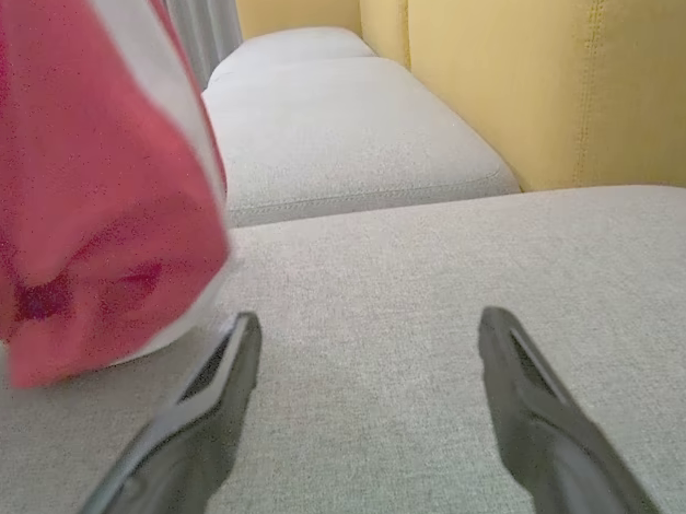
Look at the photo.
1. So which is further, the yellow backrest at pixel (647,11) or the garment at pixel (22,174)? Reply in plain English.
The farther one is the yellow backrest.
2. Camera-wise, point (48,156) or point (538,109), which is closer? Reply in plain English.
Point (48,156) is closer to the camera.
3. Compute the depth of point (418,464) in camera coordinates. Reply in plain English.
Close to 22.0 centimetres.
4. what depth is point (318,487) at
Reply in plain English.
Maybe 21.5 centimetres.
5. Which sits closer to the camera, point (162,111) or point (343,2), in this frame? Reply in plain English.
It looks like point (162,111) is nearer.
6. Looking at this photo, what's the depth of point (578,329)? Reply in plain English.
The camera is 28.7 centimetres from point (578,329).
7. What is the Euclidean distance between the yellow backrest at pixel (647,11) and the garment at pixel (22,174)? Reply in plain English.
It comes to 57.4 centimetres.
